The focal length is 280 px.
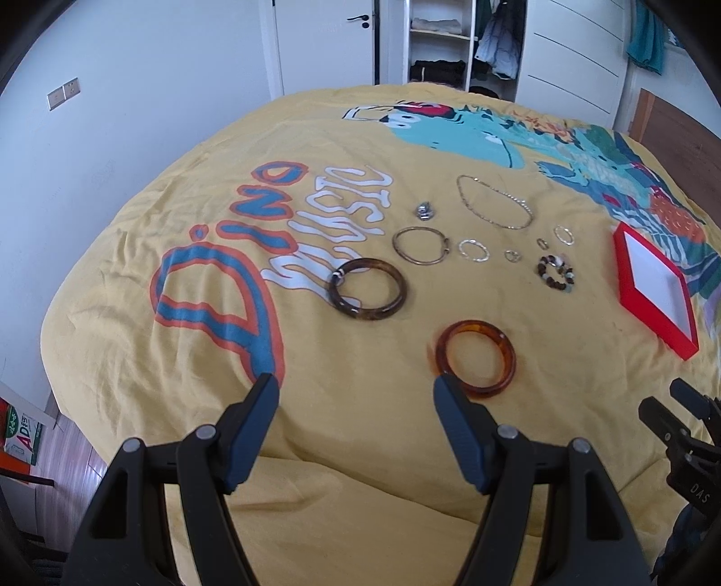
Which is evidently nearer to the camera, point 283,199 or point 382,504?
point 382,504

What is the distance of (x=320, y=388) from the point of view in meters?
0.214

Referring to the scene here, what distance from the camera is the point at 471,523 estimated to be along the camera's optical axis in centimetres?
14.6

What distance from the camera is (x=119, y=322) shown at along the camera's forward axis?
252 millimetres

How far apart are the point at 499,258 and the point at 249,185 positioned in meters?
0.404

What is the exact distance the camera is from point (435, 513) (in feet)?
0.500

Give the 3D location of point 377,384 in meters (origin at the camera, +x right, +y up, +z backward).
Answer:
(0.017, -0.065, -0.216)

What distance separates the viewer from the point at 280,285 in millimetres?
273

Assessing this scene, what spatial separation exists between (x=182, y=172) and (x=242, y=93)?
1.673 metres

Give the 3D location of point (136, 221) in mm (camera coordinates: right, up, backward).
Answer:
(-422, 158, -388)

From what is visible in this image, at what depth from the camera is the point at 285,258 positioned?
0.294 metres

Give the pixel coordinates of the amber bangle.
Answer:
[475,358]

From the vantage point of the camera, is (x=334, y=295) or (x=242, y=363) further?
(x=334, y=295)

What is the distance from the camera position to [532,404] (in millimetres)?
199

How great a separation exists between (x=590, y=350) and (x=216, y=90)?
2150 millimetres

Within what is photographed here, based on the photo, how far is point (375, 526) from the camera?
0.144 m

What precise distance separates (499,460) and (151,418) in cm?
27.4

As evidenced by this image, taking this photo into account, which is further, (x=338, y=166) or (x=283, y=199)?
(x=338, y=166)
